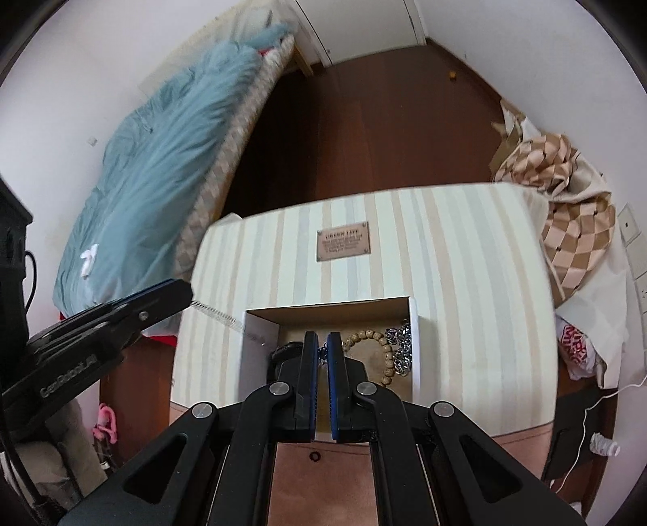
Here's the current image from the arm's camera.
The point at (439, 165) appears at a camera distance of 33 inches.
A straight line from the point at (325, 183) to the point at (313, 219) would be 28 inches long.
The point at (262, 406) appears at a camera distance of 3 inches.
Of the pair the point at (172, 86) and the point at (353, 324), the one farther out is the point at (172, 86).
